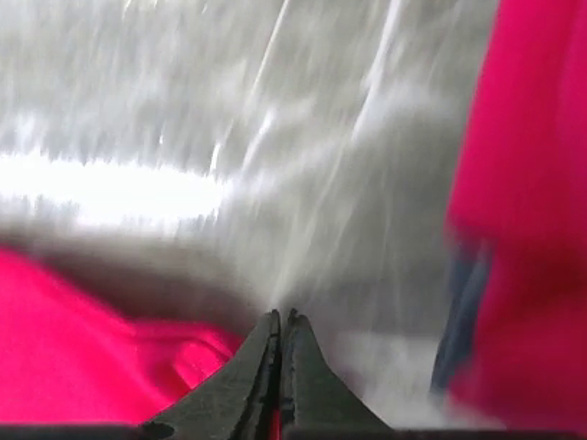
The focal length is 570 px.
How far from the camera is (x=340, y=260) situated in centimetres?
14.6

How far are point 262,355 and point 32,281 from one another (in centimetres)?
8.5

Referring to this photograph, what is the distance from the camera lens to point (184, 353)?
15.6 cm

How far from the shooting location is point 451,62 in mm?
123

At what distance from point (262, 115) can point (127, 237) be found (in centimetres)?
5.1

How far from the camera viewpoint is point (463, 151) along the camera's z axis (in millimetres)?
127

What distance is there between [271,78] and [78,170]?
56 mm

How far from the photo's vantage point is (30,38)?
13.4cm

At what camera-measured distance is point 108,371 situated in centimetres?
16.6

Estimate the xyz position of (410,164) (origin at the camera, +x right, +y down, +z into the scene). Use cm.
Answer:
(2.8, -1.3, 13.3)

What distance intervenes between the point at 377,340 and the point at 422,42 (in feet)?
0.256

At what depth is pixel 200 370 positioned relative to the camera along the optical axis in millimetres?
156

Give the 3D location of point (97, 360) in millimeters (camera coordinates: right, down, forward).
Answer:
(-58, 42, 166)

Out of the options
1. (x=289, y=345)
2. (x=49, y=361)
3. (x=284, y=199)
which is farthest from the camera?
(x=49, y=361)

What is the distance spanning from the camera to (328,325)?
0.155 m

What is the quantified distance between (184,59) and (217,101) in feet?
0.038

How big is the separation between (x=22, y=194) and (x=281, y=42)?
0.264ft

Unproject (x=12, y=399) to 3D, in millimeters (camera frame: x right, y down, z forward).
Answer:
(-89, 57, 177)

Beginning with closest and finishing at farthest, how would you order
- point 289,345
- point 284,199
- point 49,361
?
point 289,345 < point 284,199 < point 49,361

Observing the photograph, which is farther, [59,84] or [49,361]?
[49,361]

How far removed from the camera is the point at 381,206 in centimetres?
13.9

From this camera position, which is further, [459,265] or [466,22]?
[459,265]
